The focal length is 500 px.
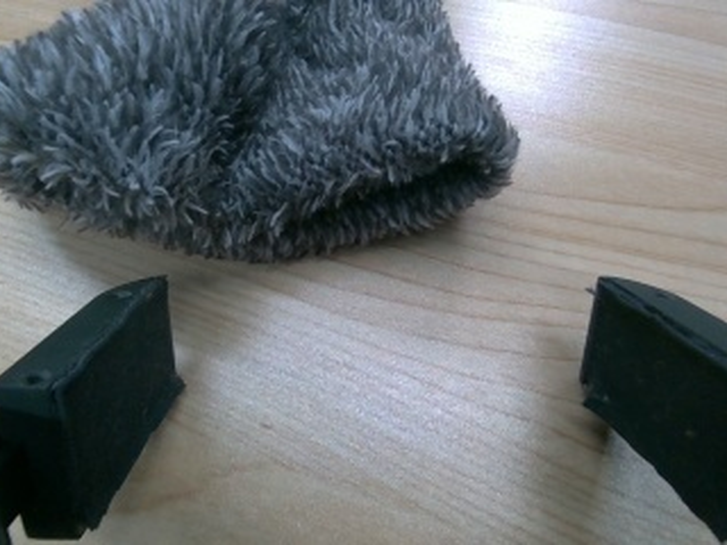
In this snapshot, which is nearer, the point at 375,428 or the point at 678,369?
the point at 678,369

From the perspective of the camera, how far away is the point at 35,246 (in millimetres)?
112

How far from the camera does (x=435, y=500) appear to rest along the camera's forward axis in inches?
3.67

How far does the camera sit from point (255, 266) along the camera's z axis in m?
0.113

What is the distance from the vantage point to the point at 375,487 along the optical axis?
9.4 cm

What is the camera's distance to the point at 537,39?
15.1 cm

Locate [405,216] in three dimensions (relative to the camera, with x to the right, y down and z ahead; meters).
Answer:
(0.009, -0.012, 0.108)

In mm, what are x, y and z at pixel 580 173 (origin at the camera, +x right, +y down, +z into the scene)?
(55, -25, 129)

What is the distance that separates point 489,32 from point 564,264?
0.080m

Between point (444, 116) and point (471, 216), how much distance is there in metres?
0.035

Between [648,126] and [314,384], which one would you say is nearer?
[314,384]

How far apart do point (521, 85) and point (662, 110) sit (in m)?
0.038

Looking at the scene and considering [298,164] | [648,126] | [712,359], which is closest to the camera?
[712,359]

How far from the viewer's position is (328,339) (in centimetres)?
10.6

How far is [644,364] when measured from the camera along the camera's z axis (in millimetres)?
74

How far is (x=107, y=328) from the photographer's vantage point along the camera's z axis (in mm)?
67

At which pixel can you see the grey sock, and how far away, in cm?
(244, 126), 10.0 cm

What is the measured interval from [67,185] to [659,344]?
0.097 metres
